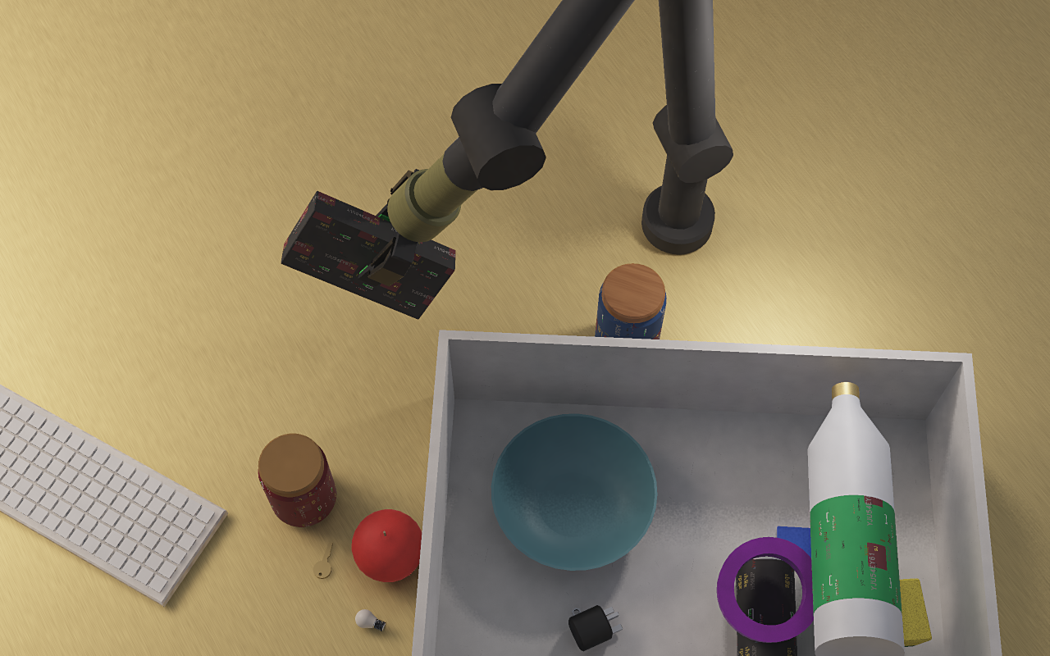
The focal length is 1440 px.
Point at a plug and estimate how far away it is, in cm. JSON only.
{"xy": [593, 626], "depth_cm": 160.8}
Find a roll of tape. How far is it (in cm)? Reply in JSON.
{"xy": [736, 612], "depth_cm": 153.5}
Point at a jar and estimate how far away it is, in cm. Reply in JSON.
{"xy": [297, 480], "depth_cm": 160.8}
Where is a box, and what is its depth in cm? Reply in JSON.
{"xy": [352, 246], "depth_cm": 164.5}
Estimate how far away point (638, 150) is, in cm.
194.1
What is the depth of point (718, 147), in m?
1.668
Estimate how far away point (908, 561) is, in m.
1.680
